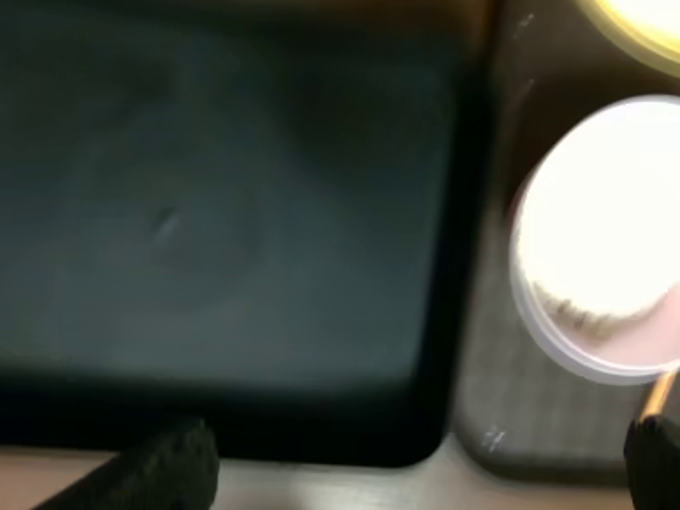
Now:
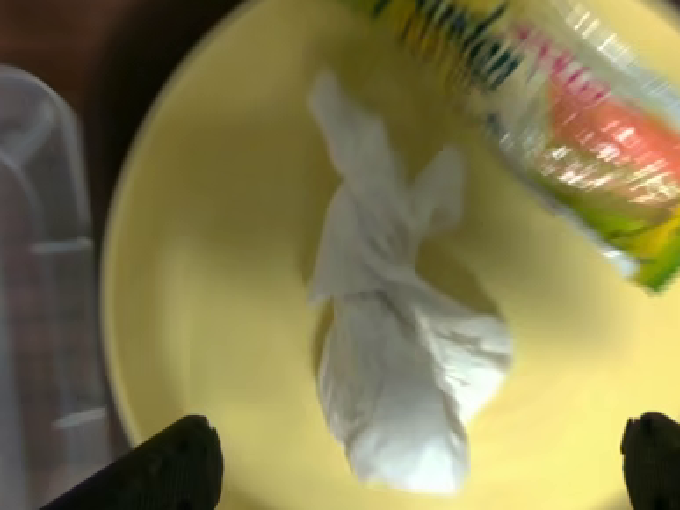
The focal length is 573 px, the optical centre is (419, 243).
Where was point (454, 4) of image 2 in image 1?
out of view
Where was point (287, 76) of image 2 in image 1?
out of view
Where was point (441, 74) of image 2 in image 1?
out of view
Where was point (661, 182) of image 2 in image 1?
out of view
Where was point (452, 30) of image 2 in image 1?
out of view
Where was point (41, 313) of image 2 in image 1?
out of view
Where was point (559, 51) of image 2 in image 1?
out of view
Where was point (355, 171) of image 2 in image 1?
out of view
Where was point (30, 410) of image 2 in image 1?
out of view
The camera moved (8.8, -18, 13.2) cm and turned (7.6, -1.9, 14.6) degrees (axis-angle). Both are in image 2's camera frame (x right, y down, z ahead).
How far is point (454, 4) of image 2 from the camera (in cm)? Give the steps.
Same point in image 1: out of view, so can't triangulate
Estimated depth ≈ 14.4 cm
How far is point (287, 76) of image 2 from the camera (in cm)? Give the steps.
Same point in image 1: out of view, so can't triangulate
Estimated depth ≈ 15.0 cm
